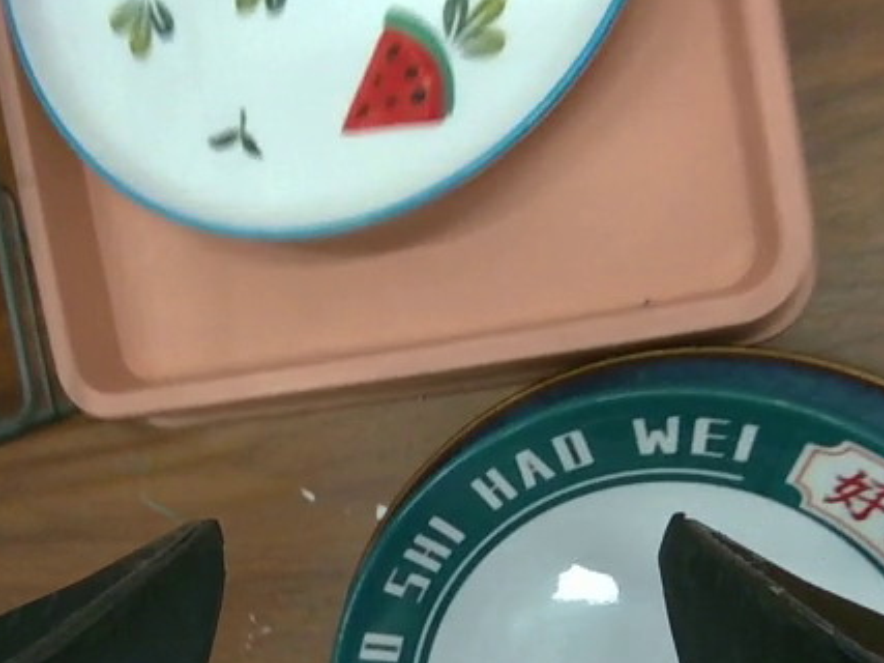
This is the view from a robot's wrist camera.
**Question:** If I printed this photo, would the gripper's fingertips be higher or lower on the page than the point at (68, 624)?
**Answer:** higher

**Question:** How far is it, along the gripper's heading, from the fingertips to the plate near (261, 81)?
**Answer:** 15.5 cm

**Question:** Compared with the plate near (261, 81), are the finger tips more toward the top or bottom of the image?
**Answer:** bottom

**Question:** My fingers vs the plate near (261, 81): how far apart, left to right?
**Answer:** 5.4 cm to the left

